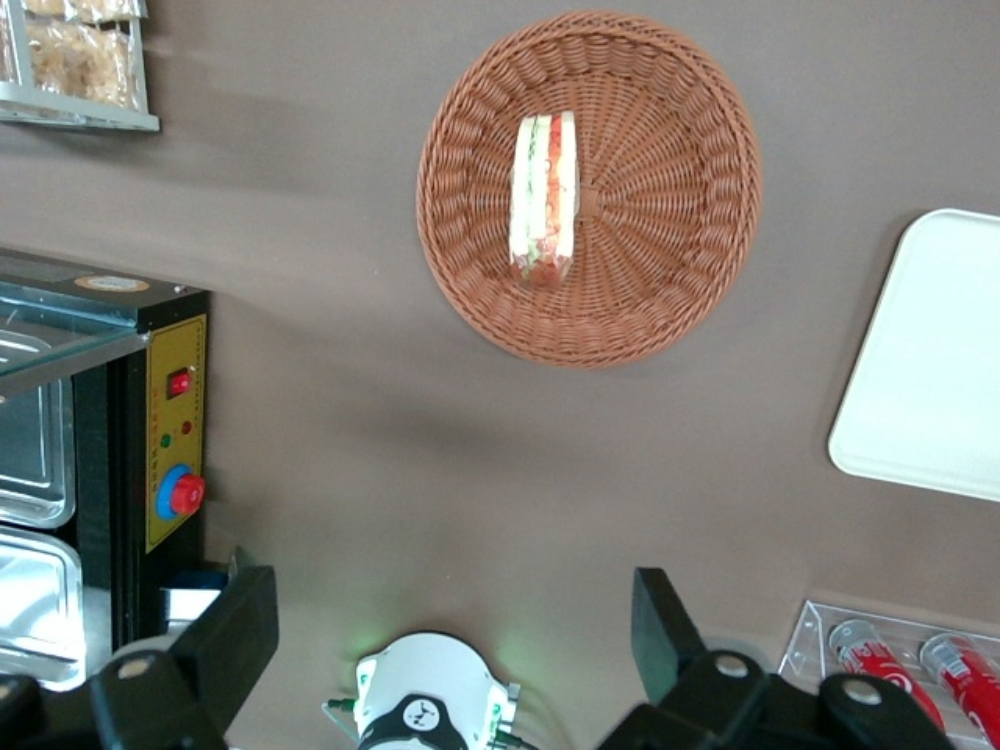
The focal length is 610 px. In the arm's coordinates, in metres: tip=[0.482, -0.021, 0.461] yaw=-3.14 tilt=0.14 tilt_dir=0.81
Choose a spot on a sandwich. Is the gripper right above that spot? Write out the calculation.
Sandwich: pixel (546, 196)
Where the gripper would land: (534, 315)
Gap right in the picture: about 0.012 m
Gap up in the picture: about 0.108 m
Picture right, in the arm's axes = (cos(yaw), sin(yaw)) = (cos(-3.14), sin(-3.14)) = (-1.000, -0.002)
Picture up, in the arm's axes = (-sin(yaw), cos(yaw)) = (0.002, -1.000)
Move = gap right * picture right + gap up * picture up = 0.012 * (-1.000, -0.002) + 0.108 * (0.002, -1.000) = (-0.012, -0.108) m
New position = tip + move = (0.482, -0.021) + (-0.012, -0.108) = (0.470, -0.129) m
Distance to move = sqrt((-0.012)^2 + (-0.108)^2) = 0.109 m
Lined up (within 0.02 m)? 0.109 >= 0.02, so no
